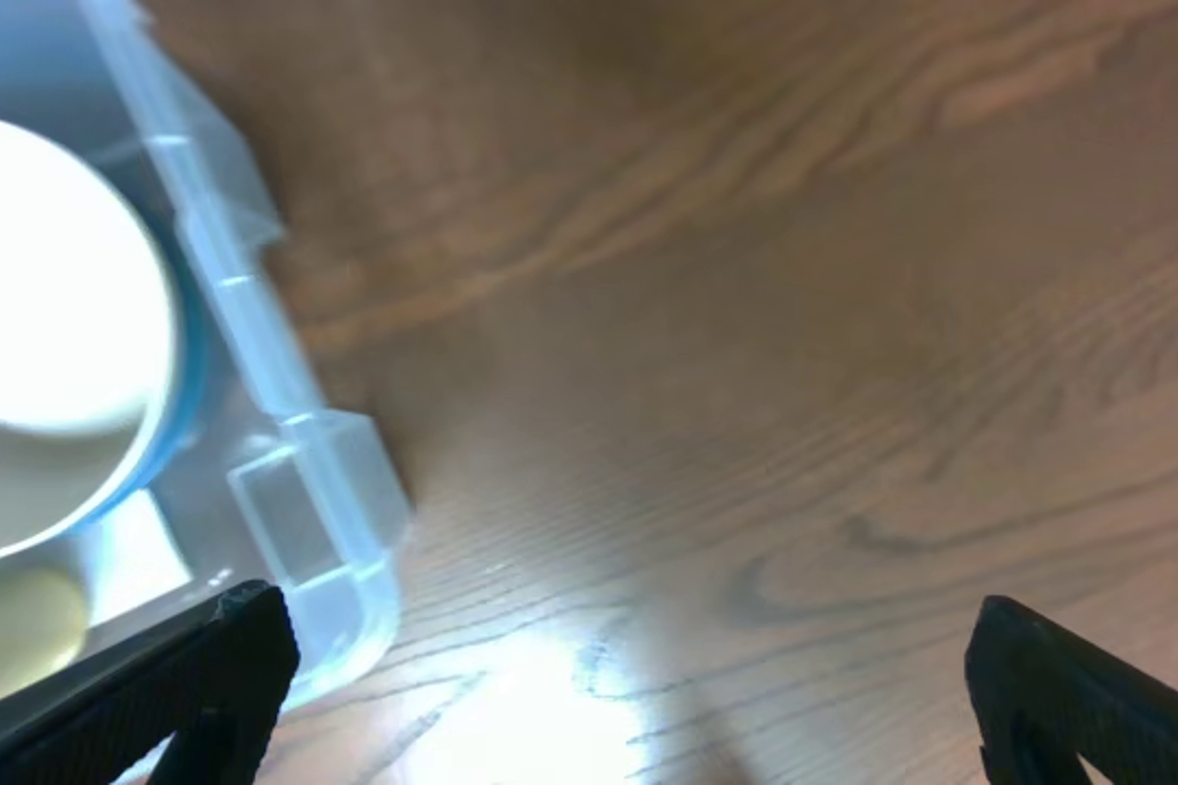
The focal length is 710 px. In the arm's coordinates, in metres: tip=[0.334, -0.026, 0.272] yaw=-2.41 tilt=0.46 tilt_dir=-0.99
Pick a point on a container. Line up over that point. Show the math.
Container: pixel (273, 502)
Where the gripper would land: (582, 468)
Offset right in the image ≈ -0.156 m
Offset up in the image ≈ -0.017 m
Image right, in the arm's axes = (cos(yaw), sin(yaw)) = (cos(-2.41), sin(-2.41)) = (-0.744, -0.668)
Image up, in the arm's axes = (-sin(yaw), cos(yaw)) = (0.668, -0.744)
Move = offset right · image right + offset up · image up = -0.156 · (-0.744, -0.668) + (-0.017) · (0.668, -0.744) = (0.105, 0.117) m
Goal = tip + move = (0.334, -0.026) + (0.105, 0.117) = (0.439, 0.091) m
Distance to move = √(0.105² + 0.117²) = 0.157 m
Already lined up (within 0.02 m)? 0.157 ≥ 0.02, so no
